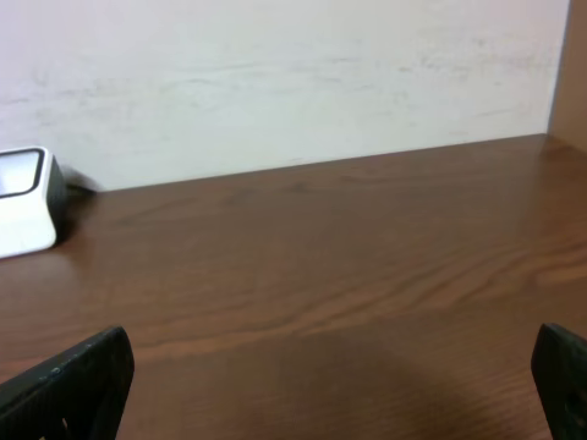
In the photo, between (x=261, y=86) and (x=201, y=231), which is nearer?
(x=201, y=231)

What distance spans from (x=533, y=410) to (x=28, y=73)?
0.619m

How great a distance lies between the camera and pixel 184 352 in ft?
1.012

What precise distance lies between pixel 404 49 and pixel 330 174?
0.195 m

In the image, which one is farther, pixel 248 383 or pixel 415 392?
pixel 248 383

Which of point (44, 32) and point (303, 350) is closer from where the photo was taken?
point (303, 350)

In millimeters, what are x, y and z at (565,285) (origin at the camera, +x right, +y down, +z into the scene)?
(228, 55, 312)

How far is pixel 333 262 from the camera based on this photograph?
38.1 centimetres

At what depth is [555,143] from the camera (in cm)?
56.5

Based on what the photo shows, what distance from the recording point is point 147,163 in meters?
0.572

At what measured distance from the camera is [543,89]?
563 mm

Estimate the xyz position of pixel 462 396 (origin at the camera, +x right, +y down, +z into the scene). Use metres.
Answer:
(0.107, 0.112, 0.242)

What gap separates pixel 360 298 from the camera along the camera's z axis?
0.332m

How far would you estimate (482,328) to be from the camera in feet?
0.939

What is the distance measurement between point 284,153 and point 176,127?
0.150 meters

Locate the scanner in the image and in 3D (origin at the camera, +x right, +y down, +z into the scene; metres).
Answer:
(10,201), at (-0.295, -0.020, 0.439)

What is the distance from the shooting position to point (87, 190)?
0.586 meters

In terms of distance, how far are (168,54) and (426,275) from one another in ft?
1.336

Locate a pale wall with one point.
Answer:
[306, 73]
